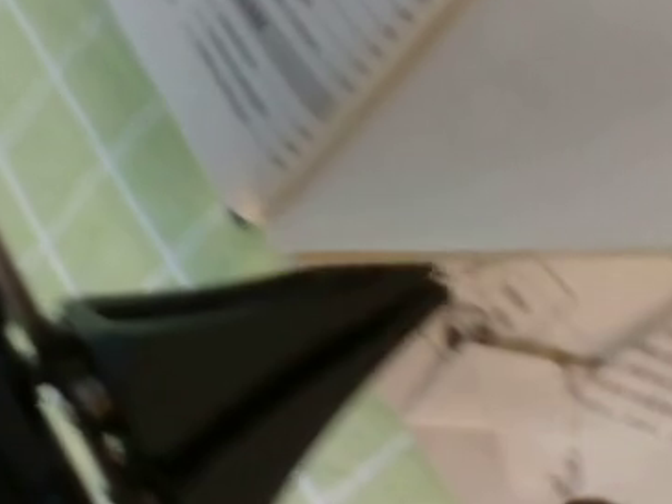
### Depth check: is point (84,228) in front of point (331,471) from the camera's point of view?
no

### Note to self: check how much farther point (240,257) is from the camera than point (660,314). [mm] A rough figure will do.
71

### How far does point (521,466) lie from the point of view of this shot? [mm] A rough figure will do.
254

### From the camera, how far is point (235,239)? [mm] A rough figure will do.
316

